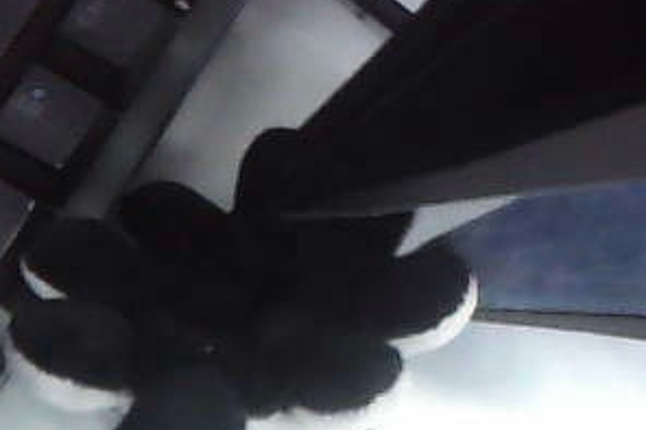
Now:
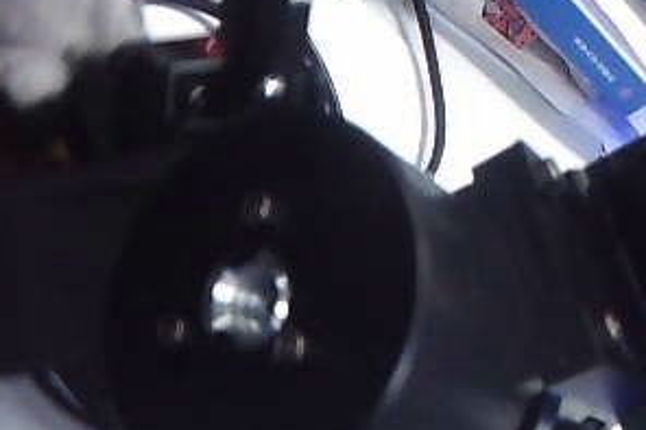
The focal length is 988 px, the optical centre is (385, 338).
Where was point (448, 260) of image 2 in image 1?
moved
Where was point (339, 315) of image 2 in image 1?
moved
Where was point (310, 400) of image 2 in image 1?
moved
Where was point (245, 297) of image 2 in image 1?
out of view
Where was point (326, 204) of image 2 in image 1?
moved
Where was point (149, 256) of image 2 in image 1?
moved
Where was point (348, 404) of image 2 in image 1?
moved
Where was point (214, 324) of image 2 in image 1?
out of view
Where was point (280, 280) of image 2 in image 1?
out of view
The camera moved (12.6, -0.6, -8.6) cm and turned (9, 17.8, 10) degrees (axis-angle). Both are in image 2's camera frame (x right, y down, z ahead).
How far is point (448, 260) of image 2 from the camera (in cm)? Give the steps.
In image 1: it moved, so can't triangulate
Depth by eye ≈ 14.3 cm
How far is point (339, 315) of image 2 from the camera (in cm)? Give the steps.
In image 1: it moved, so can't triangulate
Depth by eye ≈ 14.4 cm
